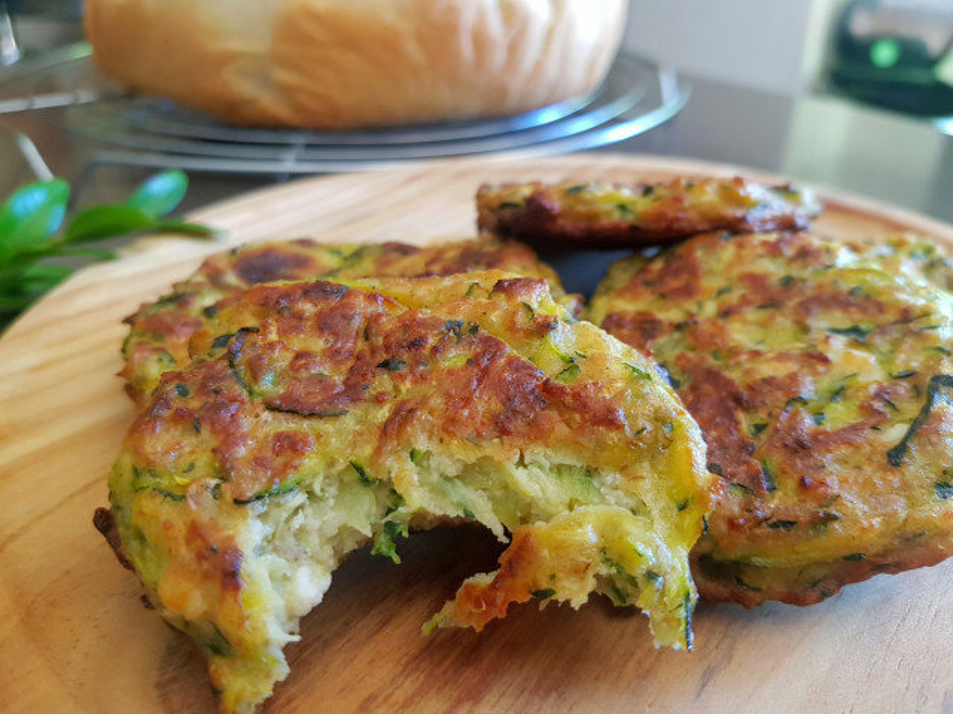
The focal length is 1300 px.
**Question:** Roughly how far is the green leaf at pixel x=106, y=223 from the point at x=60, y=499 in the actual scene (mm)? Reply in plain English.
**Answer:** In the real scene, the green leaf at pixel x=106, y=223 and the point at x=60, y=499 are separated by 89 mm, point to point.

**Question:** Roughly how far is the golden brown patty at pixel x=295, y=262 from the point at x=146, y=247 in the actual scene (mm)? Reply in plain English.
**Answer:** In the real scene, the golden brown patty at pixel x=295, y=262 and the point at x=146, y=247 are separated by 55 mm, point to point.

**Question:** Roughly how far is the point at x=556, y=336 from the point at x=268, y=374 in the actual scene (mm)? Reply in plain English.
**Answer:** In the real scene, the point at x=556, y=336 and the point at x=268, y=374 are separated by 47 mm, point to point.

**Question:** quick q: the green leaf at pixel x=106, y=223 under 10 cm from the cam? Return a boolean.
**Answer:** false

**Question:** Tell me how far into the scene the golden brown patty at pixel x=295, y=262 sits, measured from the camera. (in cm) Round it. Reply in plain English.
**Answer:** Measured from the camera, the golden brown patty at pixel x=295, y=262 is 26 cm away.

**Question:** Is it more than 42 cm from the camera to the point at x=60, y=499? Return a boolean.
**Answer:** false

